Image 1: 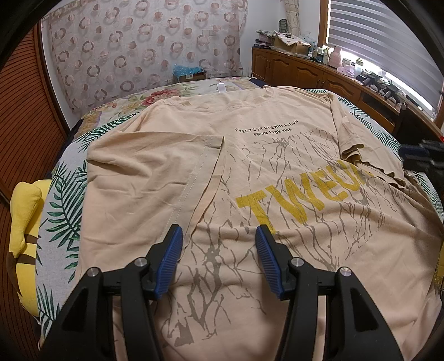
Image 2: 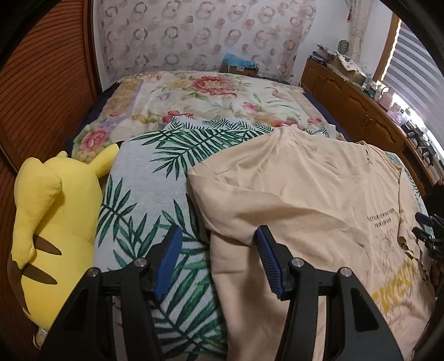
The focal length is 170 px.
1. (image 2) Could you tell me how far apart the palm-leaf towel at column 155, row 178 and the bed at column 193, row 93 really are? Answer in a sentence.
The distance separating the palm-leaf towel at column 155, row 178 and the bed at column 193, row 93 is roughly 31.8 in.
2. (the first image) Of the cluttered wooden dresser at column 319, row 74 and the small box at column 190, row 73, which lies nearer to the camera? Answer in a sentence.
When the cluttered wooden dresser at column 319, row 74 and the small box at column 190, row 73 are compared by distance to the camera, the closer is the cluttered wooden dresser.
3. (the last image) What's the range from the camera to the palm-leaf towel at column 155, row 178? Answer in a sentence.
The camera sees the palm-leaf towel at column 155, row 178 at a depth of 5.9 in.
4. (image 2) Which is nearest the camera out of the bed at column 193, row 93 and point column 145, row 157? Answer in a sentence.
Measured from the camera, the closer of the bed at column 193, row 93 and point column 145, row 157 is point column 145, row 157.
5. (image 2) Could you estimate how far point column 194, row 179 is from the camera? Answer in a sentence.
Seen from the camera, point column 194, row 179 lies at a depth of 5.5 in.
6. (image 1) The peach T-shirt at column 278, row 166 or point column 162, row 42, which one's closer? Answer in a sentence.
Checking point column 162, row 42 against the peach T-shirt at column 278, row 166, the one with less depth is the peach T-shirt at column 278, row 166.
